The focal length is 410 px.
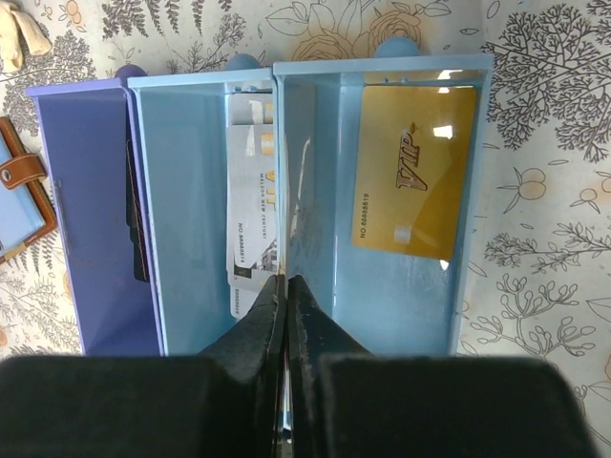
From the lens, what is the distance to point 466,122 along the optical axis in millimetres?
200

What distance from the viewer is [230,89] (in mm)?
212

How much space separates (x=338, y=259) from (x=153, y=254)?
4.09 inches

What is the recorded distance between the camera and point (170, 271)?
22.0 cm

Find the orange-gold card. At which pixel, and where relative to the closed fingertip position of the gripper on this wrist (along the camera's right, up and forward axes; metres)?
[411,172], offset (0.061, 0.049, 0.066)

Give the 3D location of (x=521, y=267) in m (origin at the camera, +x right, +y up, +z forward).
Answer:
(0.109, -0.019, 0.211)

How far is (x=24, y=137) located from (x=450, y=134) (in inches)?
13.42

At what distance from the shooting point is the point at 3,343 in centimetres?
44.8

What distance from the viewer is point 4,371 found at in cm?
3.2

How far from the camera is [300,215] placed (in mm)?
198

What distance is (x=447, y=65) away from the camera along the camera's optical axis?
0.13m

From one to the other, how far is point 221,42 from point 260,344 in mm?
214

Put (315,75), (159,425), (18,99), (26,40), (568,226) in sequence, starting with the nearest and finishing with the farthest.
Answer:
(159,425) → (315,75) → (568,226) → (26,40) → (18,99)

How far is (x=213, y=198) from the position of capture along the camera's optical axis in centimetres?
24.6

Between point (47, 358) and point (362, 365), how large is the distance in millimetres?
26

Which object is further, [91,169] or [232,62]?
[91,169]

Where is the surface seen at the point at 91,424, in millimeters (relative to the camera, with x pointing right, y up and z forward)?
(-16, -14, 29)

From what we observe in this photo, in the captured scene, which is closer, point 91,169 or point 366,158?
point 366,158
